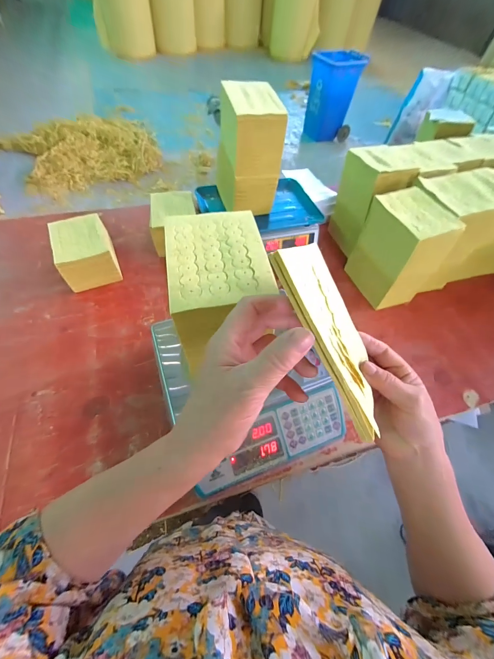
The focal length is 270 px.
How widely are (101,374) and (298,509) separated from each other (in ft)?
3.668

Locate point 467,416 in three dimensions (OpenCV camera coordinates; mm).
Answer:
(747, 295, 898)

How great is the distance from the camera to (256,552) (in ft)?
0.846

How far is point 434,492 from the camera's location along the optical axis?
27.9 centimetres

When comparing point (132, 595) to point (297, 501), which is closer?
point (132, 595)

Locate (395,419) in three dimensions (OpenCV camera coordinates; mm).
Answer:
(154, 93, 275)

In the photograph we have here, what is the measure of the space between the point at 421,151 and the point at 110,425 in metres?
1.026

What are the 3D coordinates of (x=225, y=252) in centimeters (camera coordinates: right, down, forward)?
(-2.7, -9.4, 32.5)

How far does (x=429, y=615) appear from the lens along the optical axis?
0.939 ft

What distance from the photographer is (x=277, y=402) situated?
1.557 ft

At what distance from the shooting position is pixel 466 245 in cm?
64.0

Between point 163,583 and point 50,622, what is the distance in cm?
8.4

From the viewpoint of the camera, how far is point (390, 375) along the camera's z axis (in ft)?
0.908

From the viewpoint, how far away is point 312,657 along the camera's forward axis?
0.550ft

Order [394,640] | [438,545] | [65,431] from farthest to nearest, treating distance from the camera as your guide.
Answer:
[65,431] > [438,545] > [394,640]

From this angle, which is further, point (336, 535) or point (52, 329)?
point (336, 535)

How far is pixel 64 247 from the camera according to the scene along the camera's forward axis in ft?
2.020

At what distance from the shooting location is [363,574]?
41.97 inches

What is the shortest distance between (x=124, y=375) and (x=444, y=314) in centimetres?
81.7

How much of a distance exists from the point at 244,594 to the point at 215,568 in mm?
47

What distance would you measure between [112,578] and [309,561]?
18.9cm

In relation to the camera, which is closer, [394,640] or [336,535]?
[394,640]

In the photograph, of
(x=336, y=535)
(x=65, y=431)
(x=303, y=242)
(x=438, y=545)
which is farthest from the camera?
(x=336, y=535)
